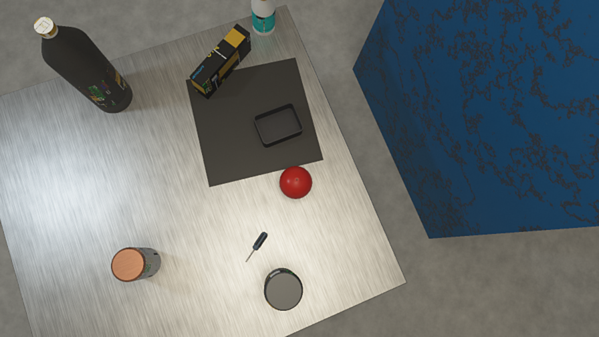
Query: Find the depth of the screwdriver near <258, 243>. (Unit: mm)
Result: 913
Query: What's nearer the camera in this picture, the can near <135, 263> or the box near <221, 61>?
Result: can
Query: distance from the screwdriver near <258, 243> to the tray near <278, 124> in mm?
Result: 286
